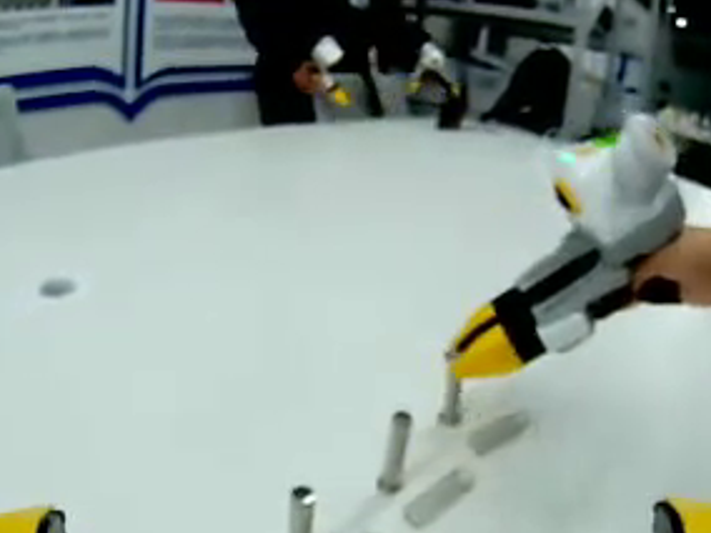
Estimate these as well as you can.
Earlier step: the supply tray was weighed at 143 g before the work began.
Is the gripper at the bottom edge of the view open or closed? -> It is open, with its two yellow fingertips far apart.
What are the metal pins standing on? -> The metal pins are standing on a white table.
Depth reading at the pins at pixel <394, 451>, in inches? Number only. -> 11.5
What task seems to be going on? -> A hand-held gripper seems to be placing or picking up small metal pins in a row.
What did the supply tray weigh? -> 143 g
